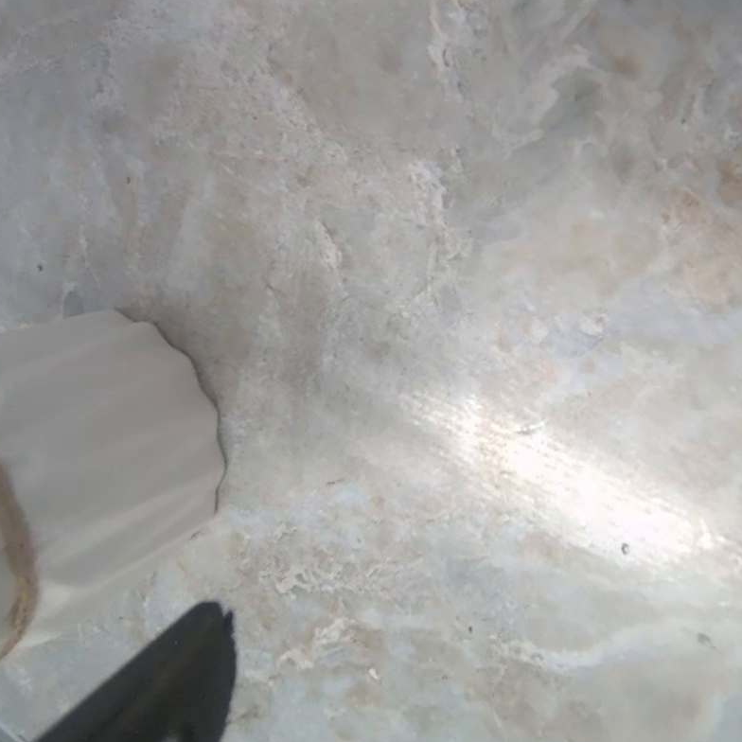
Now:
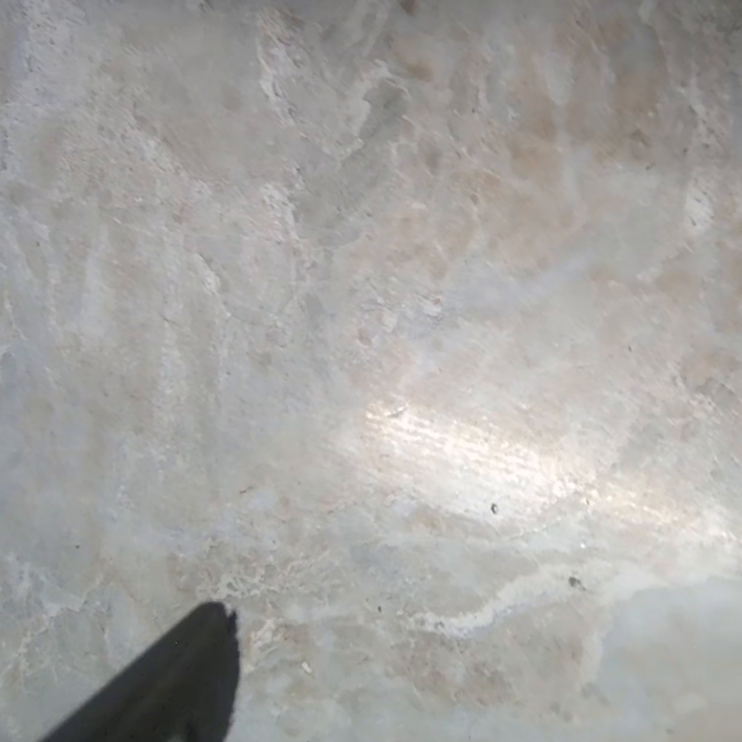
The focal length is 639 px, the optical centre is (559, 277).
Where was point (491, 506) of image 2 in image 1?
[622, 546]
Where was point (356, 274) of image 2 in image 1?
[509, 277]
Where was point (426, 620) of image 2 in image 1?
[522, 649]
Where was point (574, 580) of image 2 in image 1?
[703, 637]
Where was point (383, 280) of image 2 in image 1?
[540, 288]
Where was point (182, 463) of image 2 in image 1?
[266, 444]
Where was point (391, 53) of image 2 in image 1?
[594, 41]
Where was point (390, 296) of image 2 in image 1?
[545, 307]
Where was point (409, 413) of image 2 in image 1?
[543, 433]
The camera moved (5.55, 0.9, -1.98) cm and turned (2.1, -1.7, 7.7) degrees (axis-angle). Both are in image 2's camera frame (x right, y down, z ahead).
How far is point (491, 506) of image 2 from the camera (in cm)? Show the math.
Match in image 1: (622, 546)
Lens distortion: small, but non-square pixels can throw off triangulation
Estimated depth ≈ 20.7 cm
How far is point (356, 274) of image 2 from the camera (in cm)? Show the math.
Match in image 1: (509, 277)
Lens distortion: small
Without the rotation = (509, 277) rotated by (-2.1, 1.7, -7.7) degrees = (530, 306)
Shift in x = 530 - 356 = 174 px
Pixels from centre = 530 - 559 = -29 px
Depth = (focal length · move right - pixels from centre · move ahead) / shift = (639 · 5.55 - (-29) · (-1.98)) / 174 = (3546.45 - 57.42) / 174 = 3489.03 / 174 = 20.1 cm
